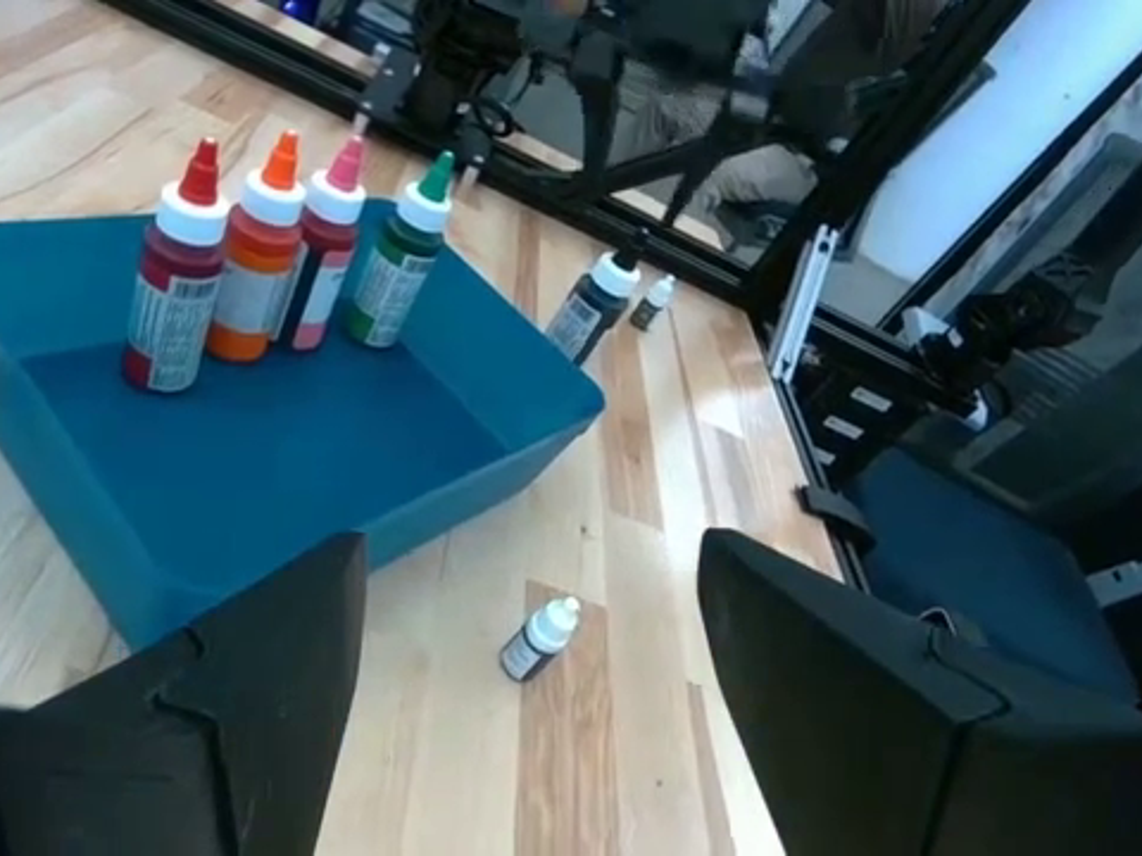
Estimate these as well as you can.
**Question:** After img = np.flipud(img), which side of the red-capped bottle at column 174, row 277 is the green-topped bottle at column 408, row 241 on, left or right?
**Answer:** right

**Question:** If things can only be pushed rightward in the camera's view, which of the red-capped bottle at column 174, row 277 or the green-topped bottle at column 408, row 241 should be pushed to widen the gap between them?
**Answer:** the green-topped bottle

